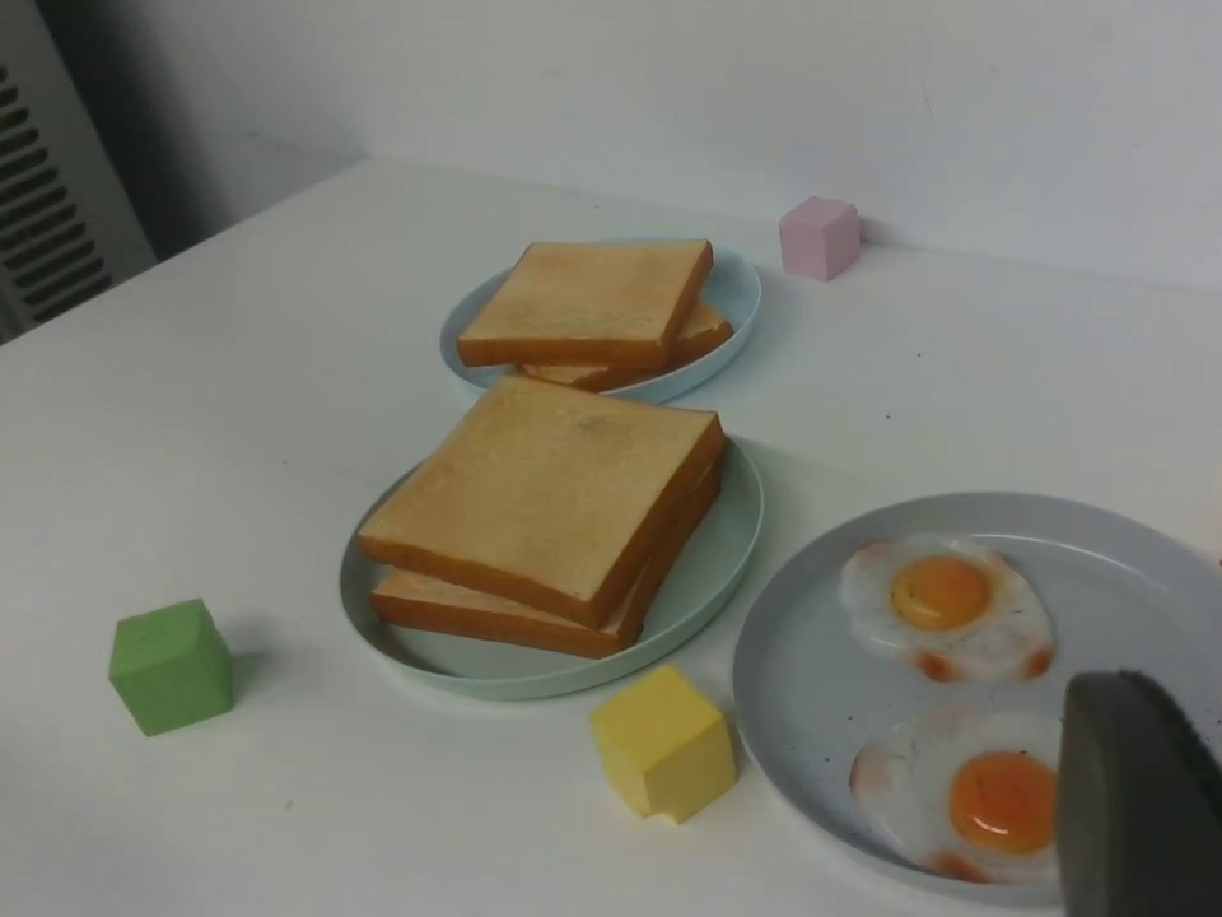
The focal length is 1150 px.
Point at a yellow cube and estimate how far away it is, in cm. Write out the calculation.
Position in the image: (661, 736)
Edges: (626, 689), (703, 805)
Span in pixels = √((703 - 626)² + (805 - 689)²) = 139 px
Actual span ≈ 4.8 cm
Depth = focal length × actual span / span in pixels = 1150 × 4.8 / 139 = 39.7 cm
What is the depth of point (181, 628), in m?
0.469
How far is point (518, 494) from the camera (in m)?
0.492
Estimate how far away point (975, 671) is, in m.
0.426
